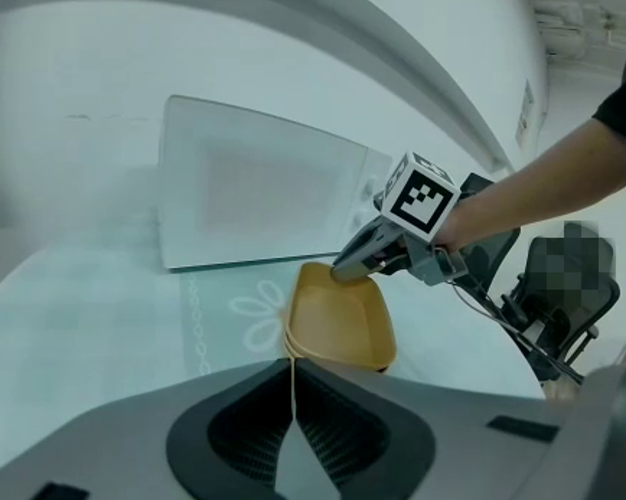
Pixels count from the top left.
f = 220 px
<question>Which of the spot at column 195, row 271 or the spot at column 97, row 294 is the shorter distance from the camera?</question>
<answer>spot at column 97, row 294</answer>
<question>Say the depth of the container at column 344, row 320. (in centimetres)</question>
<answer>29.8</answer>
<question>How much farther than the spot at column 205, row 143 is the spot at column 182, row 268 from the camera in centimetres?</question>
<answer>7.9</answer>
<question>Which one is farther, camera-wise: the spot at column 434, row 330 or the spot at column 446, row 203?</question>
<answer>spot at column 434, row 330</answer>
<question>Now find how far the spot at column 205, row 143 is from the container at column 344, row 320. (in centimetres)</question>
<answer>30.1</answer>
